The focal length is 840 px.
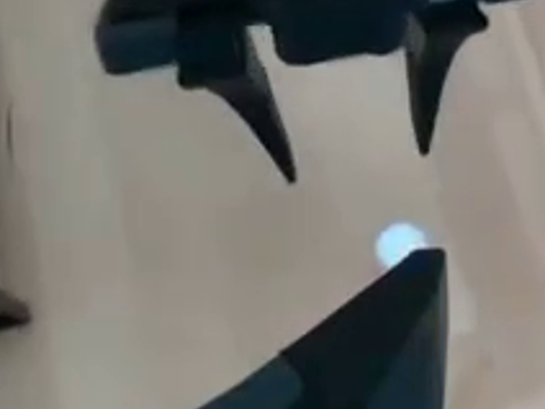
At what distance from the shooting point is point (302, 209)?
0.524 meters

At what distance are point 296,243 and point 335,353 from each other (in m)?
0.441

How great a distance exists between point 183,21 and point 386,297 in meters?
0.267

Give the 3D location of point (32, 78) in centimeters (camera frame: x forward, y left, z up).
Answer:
(56.1, 14.3, 7.9)

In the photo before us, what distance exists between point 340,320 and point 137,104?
0.481 meters

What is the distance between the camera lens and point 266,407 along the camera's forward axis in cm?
6.8

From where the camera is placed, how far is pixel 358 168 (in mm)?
530

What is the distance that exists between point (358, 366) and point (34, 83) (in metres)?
0.514

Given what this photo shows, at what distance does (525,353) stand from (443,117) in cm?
16.2

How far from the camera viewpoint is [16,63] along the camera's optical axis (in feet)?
1.853

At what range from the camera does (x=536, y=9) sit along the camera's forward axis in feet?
1.836

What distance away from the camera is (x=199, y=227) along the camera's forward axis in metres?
0.525

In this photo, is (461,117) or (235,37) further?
(461,117)

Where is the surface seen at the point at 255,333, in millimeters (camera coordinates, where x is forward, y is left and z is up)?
(503, 7, -74)

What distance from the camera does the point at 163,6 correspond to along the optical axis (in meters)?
0.341

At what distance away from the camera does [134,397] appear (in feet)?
1.629

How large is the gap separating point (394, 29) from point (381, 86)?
25.9cm

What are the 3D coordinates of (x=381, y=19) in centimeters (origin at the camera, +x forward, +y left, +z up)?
(28.7, -3.8, 6.5)

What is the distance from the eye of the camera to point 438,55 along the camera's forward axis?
0.356 metres
